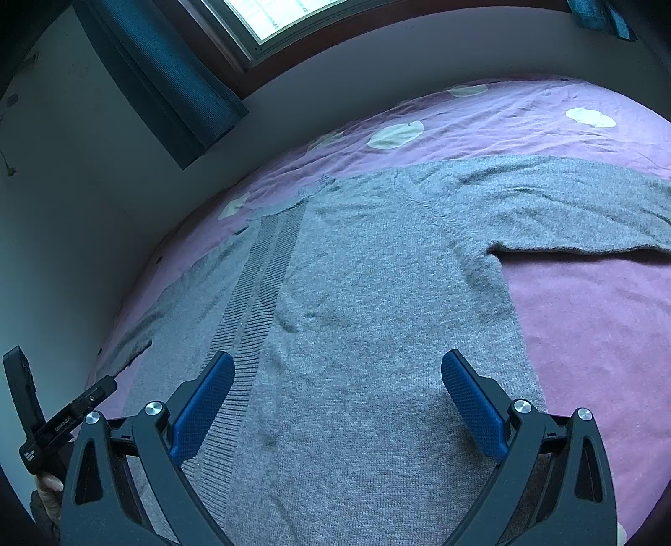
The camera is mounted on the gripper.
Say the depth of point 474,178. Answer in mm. 217 mm
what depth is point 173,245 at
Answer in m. 0.684 m
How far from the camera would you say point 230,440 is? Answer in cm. 15.1 cm
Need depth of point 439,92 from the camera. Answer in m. 0.464 m
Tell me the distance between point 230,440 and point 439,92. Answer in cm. 72.1 cm
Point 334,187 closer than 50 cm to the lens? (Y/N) Y
